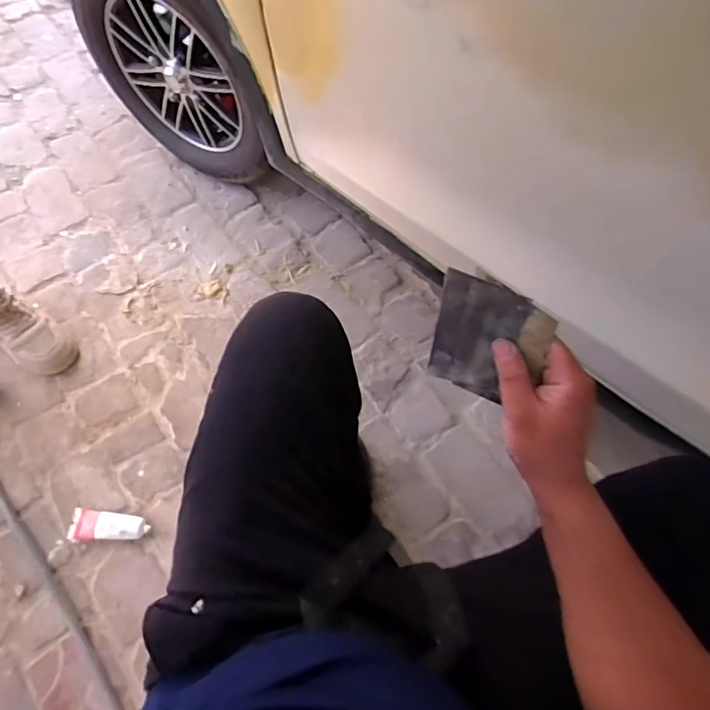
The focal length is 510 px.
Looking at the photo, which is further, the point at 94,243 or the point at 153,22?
the point at 94,243

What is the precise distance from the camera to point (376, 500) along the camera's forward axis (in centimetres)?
96.2

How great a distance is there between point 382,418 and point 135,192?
0.888 meters

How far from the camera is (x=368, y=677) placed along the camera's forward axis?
1.317ft

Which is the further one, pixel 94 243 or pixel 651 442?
pixel 94 243

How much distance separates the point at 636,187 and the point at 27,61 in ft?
5.913

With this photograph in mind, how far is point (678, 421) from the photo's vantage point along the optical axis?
66.5 centimetres

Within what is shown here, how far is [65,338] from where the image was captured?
1125mm

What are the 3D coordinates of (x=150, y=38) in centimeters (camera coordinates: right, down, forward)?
(-42.5, -65.9, 105.6)

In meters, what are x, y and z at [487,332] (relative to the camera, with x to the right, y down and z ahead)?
(0.116, -0.019, 0.446)

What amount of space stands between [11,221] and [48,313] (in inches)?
12.41

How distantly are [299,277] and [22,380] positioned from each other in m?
0.630

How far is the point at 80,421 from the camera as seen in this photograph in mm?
1043

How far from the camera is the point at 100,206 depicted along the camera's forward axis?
130.3 cm

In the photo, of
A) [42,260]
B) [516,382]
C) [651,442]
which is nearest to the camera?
[516,382]

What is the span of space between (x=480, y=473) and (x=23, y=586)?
33.12 inches

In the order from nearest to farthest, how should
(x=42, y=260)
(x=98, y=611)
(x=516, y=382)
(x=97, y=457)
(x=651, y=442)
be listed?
(x=516, y=382) < (x=651, y=442) < (x=98, y=611) < (x=97, y=457) < (x=42, y=260)

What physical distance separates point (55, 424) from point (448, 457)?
2.616 ft

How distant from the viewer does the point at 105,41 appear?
1132 mm

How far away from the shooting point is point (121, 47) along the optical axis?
3.704ft

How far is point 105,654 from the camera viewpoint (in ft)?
2.781

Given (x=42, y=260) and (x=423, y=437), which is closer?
(x=423, y=437)

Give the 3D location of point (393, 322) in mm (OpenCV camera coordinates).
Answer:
(84, -71, 1116)
